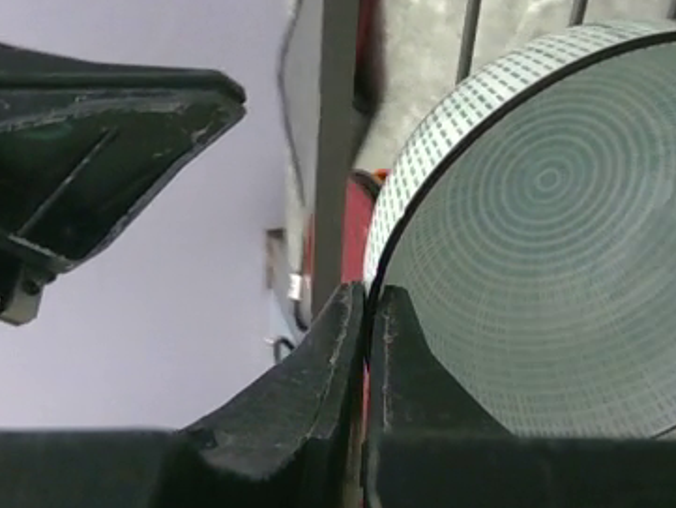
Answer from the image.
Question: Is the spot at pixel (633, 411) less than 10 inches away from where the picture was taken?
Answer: Yes.

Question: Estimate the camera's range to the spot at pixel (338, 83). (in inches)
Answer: 7.9

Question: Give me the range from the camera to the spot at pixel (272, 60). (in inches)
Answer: 29.2

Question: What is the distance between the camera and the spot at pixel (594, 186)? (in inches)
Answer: 6.4

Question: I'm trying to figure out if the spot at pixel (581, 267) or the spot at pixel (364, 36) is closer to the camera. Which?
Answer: spot at pixel (581, 267)

